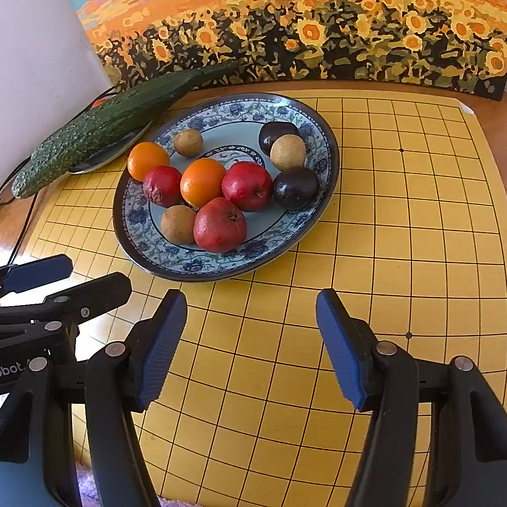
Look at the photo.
Someone behind the camera has a finger on the sunflower-field painting at <391, 23>. Should I tell them to slide it right or left to reach the small tan-brown round fruit at <288, 150>?
left
In image pixel coordinates, with x growing rightward, does the sunflower-field painting at <391, 23> have a smaller x value than the small tan-brown round fruit at <288, 150>?
no
